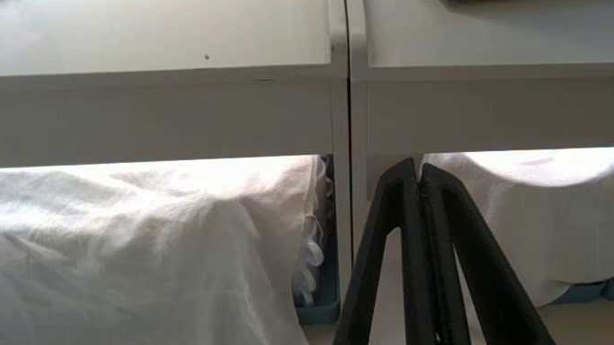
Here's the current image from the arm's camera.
What's the camera's distance to point (x=180, y=330)? Roughly is fine. Write numbers in words.

eight hundred forty-three millimetres

Tell me how far into the scene point (x=121, y=93) sits, measured from the camera. Roughly is fine. Write numbers in words.

five hundred twenty-nine millimetres

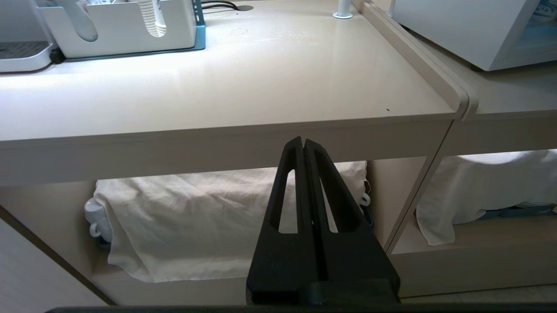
What's the camera's distance to point (x=428, y=251)? Roughly is fine. Write numbers in words.

eight hundred nineteen millimetres

Tell me how far into the scene point (x=20, y=271) sits, measured from the camera. Roughly is fine. Write numbers in words.

six hundred sixty millimetres

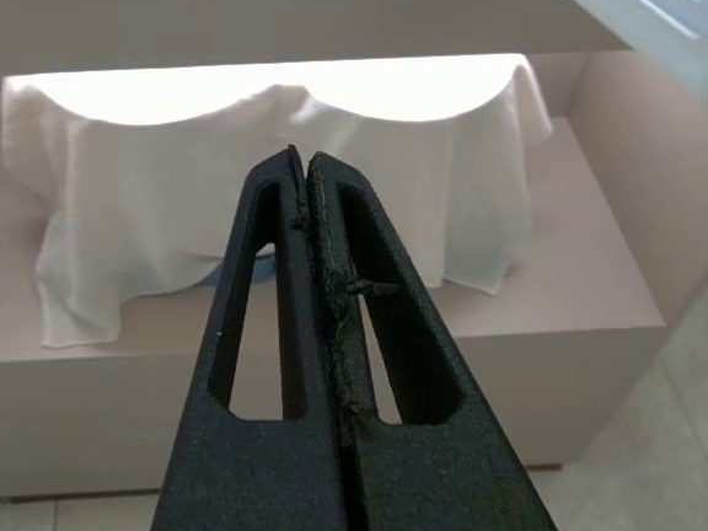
What's the camera's distance to point (x=701, y=379)? Roughly is fine. Write numbers in words.

one thousand three hundred ninety-four millimetres

Tell me how far into the scene point (x=176, y=296) sits, measured from the camera. Roughly is fine. Write numbers in words.

eight hundred ninety-one millimetres

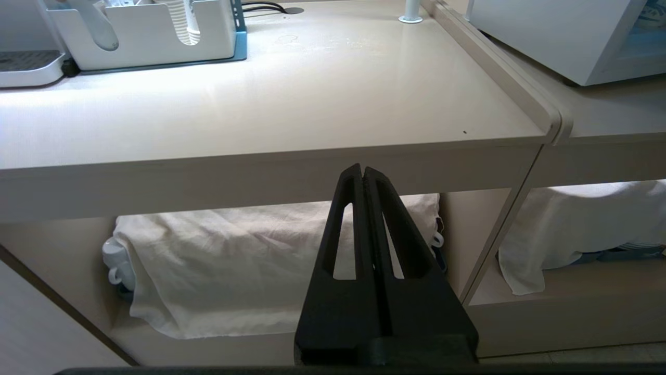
What's the camera's distance to point (x=448, y=151)? Roughly is fine. Write numbers in words.

four hundred fifty-three millimetres

Tell me how far into the scene point (x=98, y=251) sits, measured from the camera. Roughly is fine. Write numbers in words.

seven hundred forty-two millimetres

